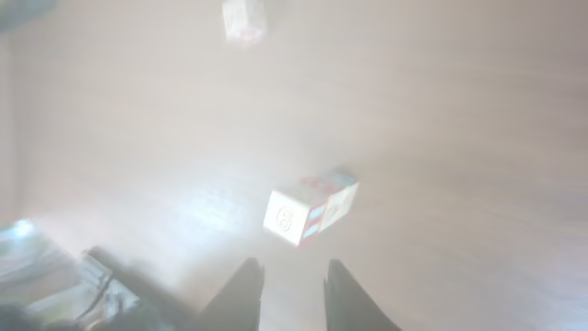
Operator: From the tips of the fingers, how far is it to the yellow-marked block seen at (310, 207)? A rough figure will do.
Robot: 10 cm
